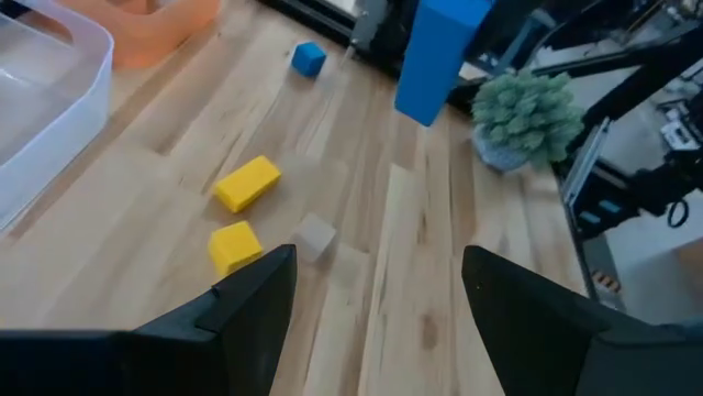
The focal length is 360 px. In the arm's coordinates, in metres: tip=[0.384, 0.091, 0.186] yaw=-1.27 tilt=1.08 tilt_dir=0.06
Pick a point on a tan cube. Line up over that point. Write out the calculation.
Tan cube: pixel (316, 233)
Spot straight below the gripper: (254, 390)
Error right in the image: about 0.028 m
Error up in the image: about 0.121 m
Image right, in the arm's axes = (cos(yaw), sin(yaw)) = (cos(-1.27), sin(-1.27)) = (0.296, -0.955)
Image up, in the arm's axes = (-sin(yaw), cos(yaw)) = (0.955, 0.296)
Move = error right * image right + error up * image up = 0.028 * (0.296, -0.955) + 0.121 * (0.955, 0.296) = (0.124, 0.009) m
Target = tip + move = (0.384, 0.091) + (0.124, 0.009) = (0.508, 0.100) m
Distance to move = sqrt(0.124^2 + 0.009^2) = 0.124 m
Lined up to begin with (within 0.02 m)? 0.124 >= 0.02, so no
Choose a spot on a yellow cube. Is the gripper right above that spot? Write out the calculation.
Yellow cube: pixel (234, 244)
Spot straight below the gripper: (254, 390)
Error right in the image: about -0.038 m
Error up in the image: about 0.093 m
Image right, in the arm's axes = (cos(yaw), sin(yaw)) = (cos(-1.27), sin(-1.27)) = (0.296, -0.955)
Image up, in the arm's axes = (-sin(yaw), cos(yaw)) = (0.955, 0.296)
Move = error right * image right + error up * image up = -0.038 * (0.296, -0.955) + 0.093 * (0.955, 0.296) = (0.078, 0.064) m
Target = tip + move = (0.384, 0.091) + (0.078, 0.064) = (0.462, 0.155) m
Distance to move = sqrt(0.078^2 + 0.064^2) = 0.101 m
Lined up (within 0.02 m)? 0.101 >= 0.02, so no
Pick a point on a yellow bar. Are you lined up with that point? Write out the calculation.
Yellow bar: pixel (247, 180)
Spot straight below the gripper: (254, 390)
Error right in the image: about -0.040 m
Error up in the image: about 0.168 m
Image right, in the arm's axes = (cos(yaw), sin(yaw)) = (cos(-1.27), sin(-1.27)) = (0.296, -0.955)
Image up, in the arm's axes = (-sin(yaw), cos(yaw)) = (0.955, 0.296)
Move = error right * image right + error up * image up = -0.040 * (0.296, -0.955) + 0.168 * (0.955, 0.296) = (0.149, 0.088) m
Target = tip + move = (0.384, 0.091) + (0.149, 0.088) = (0.533, 0.179) m
Distance to move = sqrt(0.149^2 + 0.088^2) = 0.173 m
Lined up (within 0.02 m)? 0.173 >= 0.02, so no
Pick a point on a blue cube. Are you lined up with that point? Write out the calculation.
Blue cube: pixel (310, 58)
Spot straight below the gripper: (254, 390)
Error right in the image: about -0.002 m
Error up in the image: about 0.382 m
Image right, in the arm's axes = (cos(yaw), sin(yaw)) = (cos(-1.27), sin(-1.27)) = (0.296, -0.955)
Image up, in the arm's axes = (-sin(yaw), cos(yaw)) = (0.955, 0.296)
Move = error right * image right + error up * image up = -0.002 * (0.296, -0.955) + 0.382 * (0.955, 0.296) = (0.364, 0.115) m
Target = tip + move = (0.384, 0.091) + (0.364, 0.115) = (0.748, 0.206) m
Distance to move = sqrt(0.364^2 + 0.115^2) = 0.382 m
Lined up (within 0.02 m)? 0.382 >= 0.02, so no
